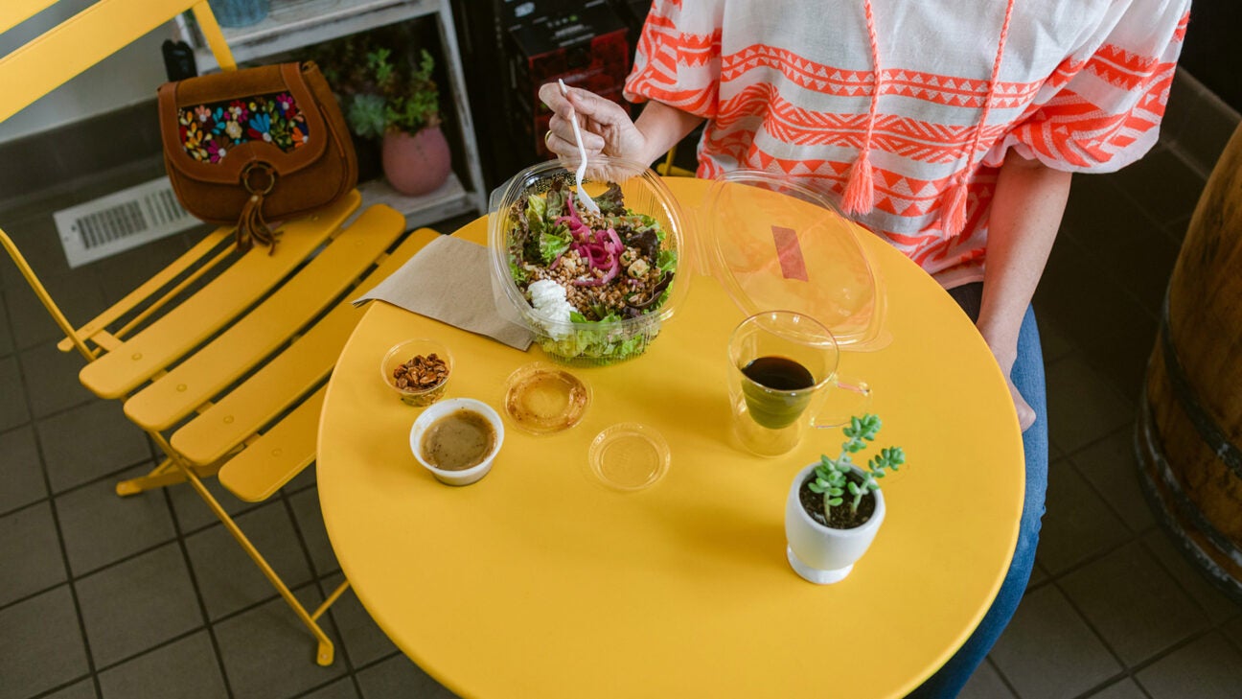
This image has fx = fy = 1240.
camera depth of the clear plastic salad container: 104.7 centimetres
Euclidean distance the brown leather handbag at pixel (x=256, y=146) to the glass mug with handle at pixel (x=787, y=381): 68.1 centimetres
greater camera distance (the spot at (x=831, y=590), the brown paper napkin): the brown paper napkin
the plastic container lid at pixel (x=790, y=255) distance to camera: 115.1 centimetres
